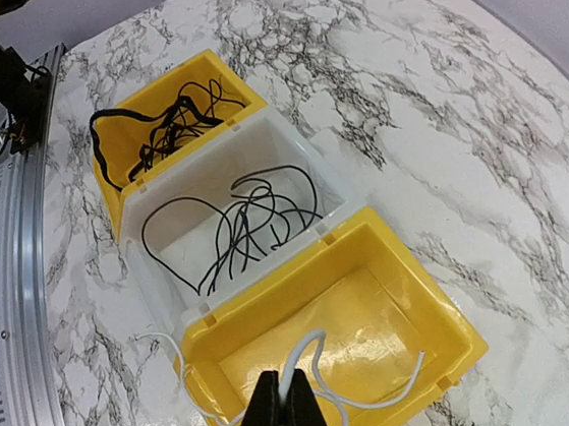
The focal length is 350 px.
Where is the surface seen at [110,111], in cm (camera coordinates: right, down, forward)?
(-16.8, -9.8, 30.1)

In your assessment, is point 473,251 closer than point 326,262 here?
No

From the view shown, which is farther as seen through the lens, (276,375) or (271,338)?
(271,338)

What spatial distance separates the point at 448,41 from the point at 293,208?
321 mm

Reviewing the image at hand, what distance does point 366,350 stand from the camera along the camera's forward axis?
25.0 cm

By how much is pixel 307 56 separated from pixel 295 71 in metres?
0.03

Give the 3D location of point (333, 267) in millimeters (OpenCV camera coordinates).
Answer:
(34, 38, 242)

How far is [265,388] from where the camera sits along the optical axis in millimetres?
81

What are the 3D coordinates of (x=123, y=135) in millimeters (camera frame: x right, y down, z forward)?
(-170, -82, 340)

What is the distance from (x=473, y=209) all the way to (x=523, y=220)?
0.05 m

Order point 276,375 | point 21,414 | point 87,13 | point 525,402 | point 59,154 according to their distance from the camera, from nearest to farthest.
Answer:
point 276,375, point 525,402, point 21,414, point 59,154, point 87,13

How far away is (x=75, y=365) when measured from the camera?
0.918 feet

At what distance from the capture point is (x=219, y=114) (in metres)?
0.32

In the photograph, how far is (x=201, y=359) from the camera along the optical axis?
234mm

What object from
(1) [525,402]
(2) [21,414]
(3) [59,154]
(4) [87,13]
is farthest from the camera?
(4) [87,13]

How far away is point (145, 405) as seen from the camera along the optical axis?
256 millimetres

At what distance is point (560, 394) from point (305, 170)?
0.940ft

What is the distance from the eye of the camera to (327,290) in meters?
0.28

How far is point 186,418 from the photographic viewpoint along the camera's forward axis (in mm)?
247

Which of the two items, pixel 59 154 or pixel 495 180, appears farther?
pixel 59 154

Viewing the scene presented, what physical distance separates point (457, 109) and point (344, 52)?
16.0 centimetres

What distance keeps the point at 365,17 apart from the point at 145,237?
1.360 ft

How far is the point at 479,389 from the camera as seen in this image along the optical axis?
22.1cm
